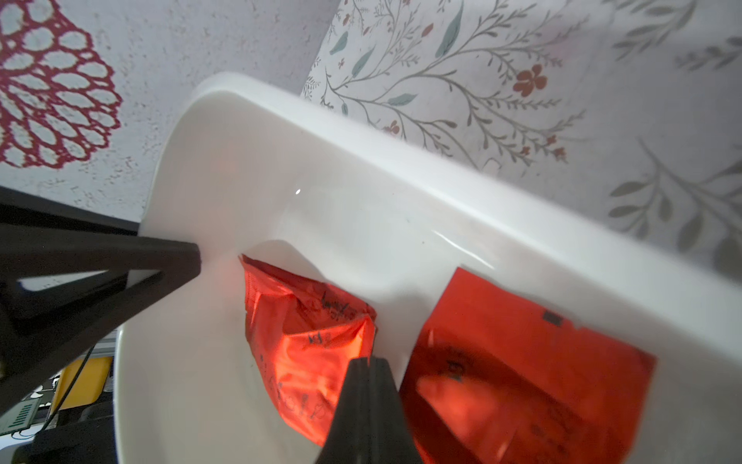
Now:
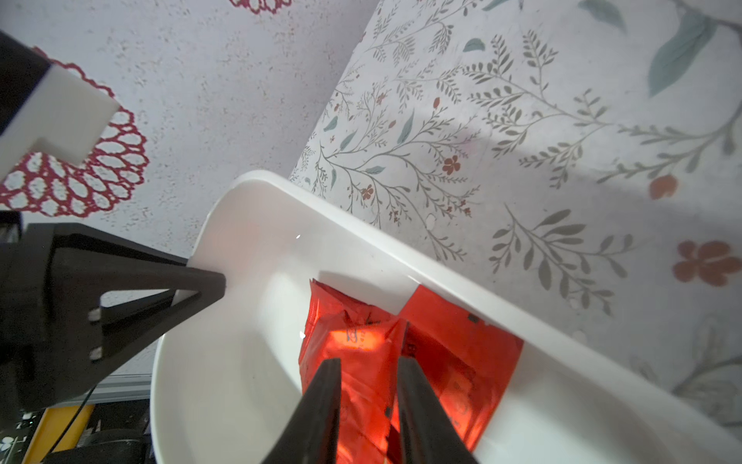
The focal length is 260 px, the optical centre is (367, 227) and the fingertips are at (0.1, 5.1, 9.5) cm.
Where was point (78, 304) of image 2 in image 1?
out of view
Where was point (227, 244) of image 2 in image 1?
[194, 200]
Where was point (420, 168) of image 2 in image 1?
[473, 90]
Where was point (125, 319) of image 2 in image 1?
[59, 308]
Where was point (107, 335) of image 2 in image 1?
[28, 335]
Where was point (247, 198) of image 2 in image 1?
[212, 122]
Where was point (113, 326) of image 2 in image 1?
[40, 320]
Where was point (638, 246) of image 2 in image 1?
out of view
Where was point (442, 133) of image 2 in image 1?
[513, 31]
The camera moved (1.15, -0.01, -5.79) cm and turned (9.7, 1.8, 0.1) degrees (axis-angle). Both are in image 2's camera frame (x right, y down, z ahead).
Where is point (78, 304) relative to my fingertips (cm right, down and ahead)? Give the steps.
Match in image 1: out of view, so can't triangulate
Depth by eye ≈ 11.8 cm
Right of the camera ≈ -13.2 cm
Down from the camera ≈ 3.3 cm
From the fingertips = (right, down, depth) − fingertips = (-13.2, 3.3, 11.8) − (0.1, 5.1, 9.5) = (-13.3, -1.8, 2.3) cm
Between the fingers? no
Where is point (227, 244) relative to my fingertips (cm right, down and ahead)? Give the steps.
Match in image 1: (194, 200)
Lens distortion: small
Without the rotation = (194, 200) rotated by (-9.7, -1.8, -0.1) degrees = (183, 244)
Disparity in x = 183 − 227 = -44 px
Pixels from centre = 183 − 367 = -184 px
Depth = (focal length × move right − pixels from centre × move ahead) / disparity = (260 × 1.15 − (-184) × (-5.79)) / (-44) = (299 − 1065.36) / (-44) = -766.36 / (-44) = 17.4 cm
Right of the camera = (x − centre x) × depth / focal length = (227 − 367) × 17.4 / 260 = -9.4 cm
Down from the camera = (y − centre y) × depth / focal length = (244 − 227) × 17.4 / 260 = 1.1 cm
From the fingertips = (right, down, depth) − fingertips = (-9.4, 1.1, 17.4) − (0.1, 5.1, 9.5) = (-9.5, -4.0, 7.9) cm
Between the fingers? no
